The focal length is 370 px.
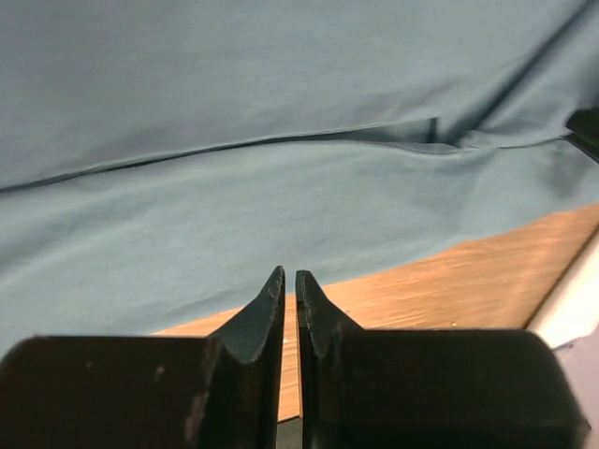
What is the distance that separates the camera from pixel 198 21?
15.4 cm

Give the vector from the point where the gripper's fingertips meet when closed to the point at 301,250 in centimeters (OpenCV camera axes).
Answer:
(0.4, -0.2, 10.4)

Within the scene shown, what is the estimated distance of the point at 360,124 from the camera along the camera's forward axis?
0.21m

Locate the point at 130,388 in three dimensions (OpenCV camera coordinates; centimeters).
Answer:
(-1.4, 1.4, 3.1)

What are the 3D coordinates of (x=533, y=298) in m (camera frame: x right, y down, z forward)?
(0.325, 0.101, 0.509)

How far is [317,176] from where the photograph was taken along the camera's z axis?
0.735 ft

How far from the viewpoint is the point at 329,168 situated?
8.92 inches

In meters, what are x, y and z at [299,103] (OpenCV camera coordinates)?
(0.000, -0.065, 0.193)

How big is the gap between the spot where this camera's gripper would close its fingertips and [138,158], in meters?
0.09

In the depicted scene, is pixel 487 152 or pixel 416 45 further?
pixel 487 152

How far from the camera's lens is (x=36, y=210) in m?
0.17

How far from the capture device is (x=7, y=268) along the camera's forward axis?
17.7 centimetres

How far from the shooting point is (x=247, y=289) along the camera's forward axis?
0.840 feet

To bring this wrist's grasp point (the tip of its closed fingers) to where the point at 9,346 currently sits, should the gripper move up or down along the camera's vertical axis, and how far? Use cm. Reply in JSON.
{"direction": "down", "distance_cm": 4.9}

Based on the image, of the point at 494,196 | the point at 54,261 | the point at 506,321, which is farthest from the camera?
the point at 506,321

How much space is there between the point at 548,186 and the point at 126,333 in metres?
0.35

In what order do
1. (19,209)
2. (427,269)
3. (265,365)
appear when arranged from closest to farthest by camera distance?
(265,365) < (19,209) < (427,269)

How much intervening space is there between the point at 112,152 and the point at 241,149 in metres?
0.06

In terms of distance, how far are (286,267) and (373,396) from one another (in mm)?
228

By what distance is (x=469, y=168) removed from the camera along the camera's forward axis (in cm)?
26.9

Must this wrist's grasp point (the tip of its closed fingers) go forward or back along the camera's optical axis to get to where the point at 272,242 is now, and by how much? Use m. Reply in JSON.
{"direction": "forward", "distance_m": 0.089}

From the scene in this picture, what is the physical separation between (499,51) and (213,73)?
182 mm

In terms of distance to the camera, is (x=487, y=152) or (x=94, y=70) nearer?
(x=94, y=70)

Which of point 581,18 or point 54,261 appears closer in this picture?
point 54,261

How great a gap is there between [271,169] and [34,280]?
0.14 m

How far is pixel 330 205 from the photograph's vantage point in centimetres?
24.3

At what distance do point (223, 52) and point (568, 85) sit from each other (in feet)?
0.83
